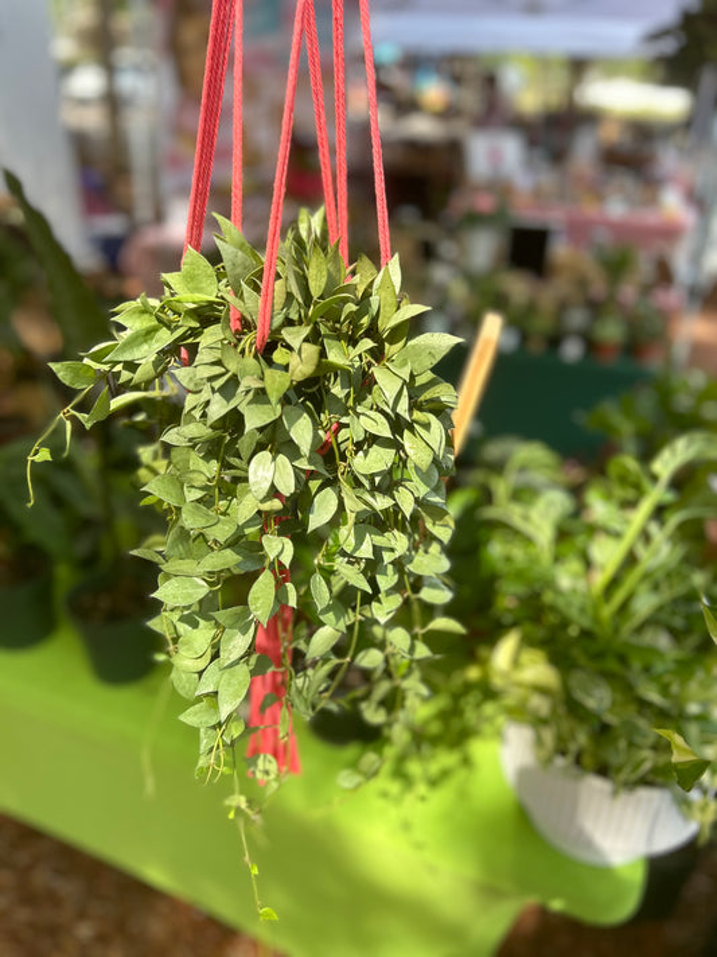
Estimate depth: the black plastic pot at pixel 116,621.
About 128.0 centimeters.
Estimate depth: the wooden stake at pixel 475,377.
About 105.8 centimeters.
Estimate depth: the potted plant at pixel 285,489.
About 73.3 centimeters.
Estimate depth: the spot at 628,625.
About 115.9 centimeters.
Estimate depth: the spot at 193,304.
About 75.5 centimeters.
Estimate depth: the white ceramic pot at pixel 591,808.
About 110.7 centimeters.
